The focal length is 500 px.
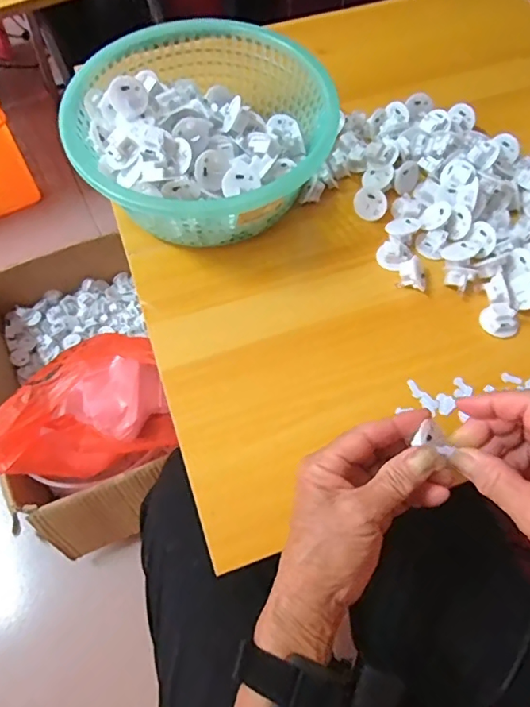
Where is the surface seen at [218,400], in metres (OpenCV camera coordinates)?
(-0.038, 0.038, 0.408)

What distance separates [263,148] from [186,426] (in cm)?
25.6

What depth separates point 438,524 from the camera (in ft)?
1.645

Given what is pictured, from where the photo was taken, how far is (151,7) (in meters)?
1.056

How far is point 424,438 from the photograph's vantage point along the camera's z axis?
12.87 inches

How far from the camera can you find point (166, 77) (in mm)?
522

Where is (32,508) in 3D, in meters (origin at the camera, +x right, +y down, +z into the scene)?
(-0.325, 0.217, 0.704)

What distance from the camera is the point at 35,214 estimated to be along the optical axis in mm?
1204

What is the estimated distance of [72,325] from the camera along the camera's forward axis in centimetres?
95.0

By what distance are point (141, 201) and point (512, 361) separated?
0.341 m

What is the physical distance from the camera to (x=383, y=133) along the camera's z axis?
1.722 ft

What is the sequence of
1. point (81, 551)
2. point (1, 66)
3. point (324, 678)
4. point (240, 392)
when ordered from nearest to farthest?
point (324, 678) → point (240, 392) → point (81, 551) → point (1, 66)

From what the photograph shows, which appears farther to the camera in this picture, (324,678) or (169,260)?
(169,260)

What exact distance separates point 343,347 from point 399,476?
15.2cm

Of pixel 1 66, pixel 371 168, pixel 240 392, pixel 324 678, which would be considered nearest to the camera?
pixel 324 678

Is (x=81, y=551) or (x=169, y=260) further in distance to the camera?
(x=81, y=551)

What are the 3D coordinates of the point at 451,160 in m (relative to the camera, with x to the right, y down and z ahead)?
(0.187, -0.193, 0.505)

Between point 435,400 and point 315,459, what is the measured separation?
0.143 meters

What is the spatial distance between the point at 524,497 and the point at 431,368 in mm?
164

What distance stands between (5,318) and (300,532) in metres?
0.849

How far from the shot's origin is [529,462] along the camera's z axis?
0.326 metres

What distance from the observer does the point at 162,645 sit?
42.6 centimetres

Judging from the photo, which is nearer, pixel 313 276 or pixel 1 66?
pixel 313 276
